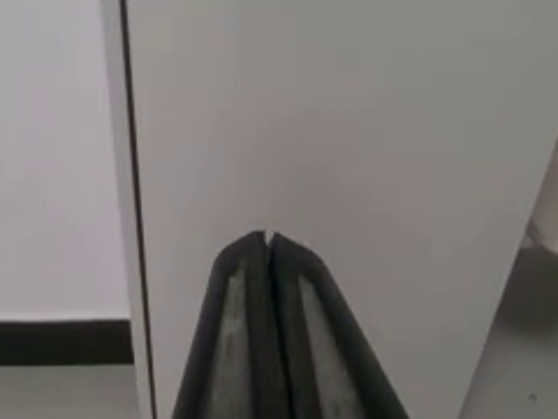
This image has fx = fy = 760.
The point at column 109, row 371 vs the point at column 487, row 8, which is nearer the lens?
The point at column 487, row 8, by the look of it.
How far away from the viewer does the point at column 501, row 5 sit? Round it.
Depth: 15 in.
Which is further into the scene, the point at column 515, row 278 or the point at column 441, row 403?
Looks like the point at column 515, row 278.
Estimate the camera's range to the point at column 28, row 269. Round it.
Close to 31 in.
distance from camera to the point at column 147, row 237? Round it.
I'd say 17 in.
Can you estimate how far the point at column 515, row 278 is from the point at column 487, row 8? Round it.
I get 19 in.
